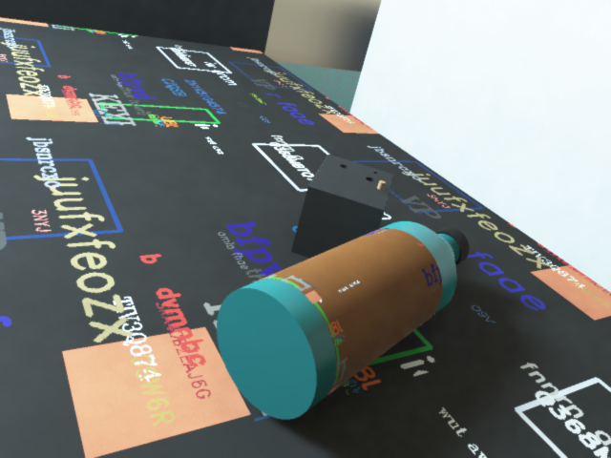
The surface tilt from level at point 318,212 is 90°.
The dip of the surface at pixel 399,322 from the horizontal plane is 73°.
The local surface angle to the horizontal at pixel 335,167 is 1°.
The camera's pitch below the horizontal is 28°.
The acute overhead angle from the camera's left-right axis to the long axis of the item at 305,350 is 49°.
